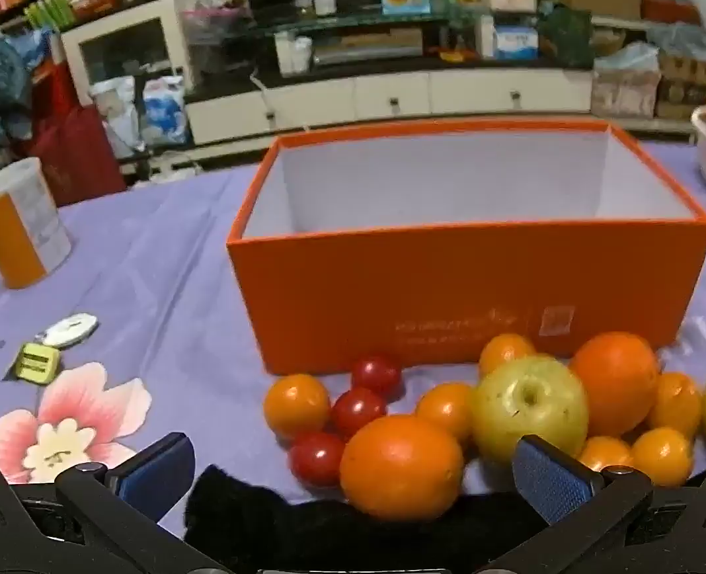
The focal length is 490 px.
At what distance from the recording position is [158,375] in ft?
1.094

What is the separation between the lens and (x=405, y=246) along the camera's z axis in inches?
10.12

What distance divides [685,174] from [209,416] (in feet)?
1.921

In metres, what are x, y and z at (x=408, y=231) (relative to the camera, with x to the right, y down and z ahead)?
(0.029, -0.029, 0.252)

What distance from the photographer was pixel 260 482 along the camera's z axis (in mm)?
256

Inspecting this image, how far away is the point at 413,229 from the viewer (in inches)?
9.88

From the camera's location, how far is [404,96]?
152.0cm

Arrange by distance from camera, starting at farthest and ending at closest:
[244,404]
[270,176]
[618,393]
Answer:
[270,176], [244,404], [618,393]

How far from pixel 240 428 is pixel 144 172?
63.35 inches

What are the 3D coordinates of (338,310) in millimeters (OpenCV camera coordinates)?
(-9, 14, 287)

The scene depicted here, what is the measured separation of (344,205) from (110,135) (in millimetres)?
1529

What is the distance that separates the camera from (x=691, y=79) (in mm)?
1361

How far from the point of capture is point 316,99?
5.009 feet

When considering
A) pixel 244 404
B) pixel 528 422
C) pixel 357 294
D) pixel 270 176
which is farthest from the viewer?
pixel 270 176

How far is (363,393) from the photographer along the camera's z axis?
271 mm

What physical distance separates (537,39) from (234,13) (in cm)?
103.4

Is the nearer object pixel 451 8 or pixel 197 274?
pixel 197 274

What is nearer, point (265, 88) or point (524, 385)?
point (524, 385)

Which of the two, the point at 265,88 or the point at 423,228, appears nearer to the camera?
the point at 423,228

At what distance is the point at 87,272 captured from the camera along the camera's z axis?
1.548ft

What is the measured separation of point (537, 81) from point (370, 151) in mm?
1343

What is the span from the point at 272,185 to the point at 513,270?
0.641 ft

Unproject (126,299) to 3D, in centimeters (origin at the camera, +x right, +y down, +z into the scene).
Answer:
(-20.7, 0.9, 41.9)
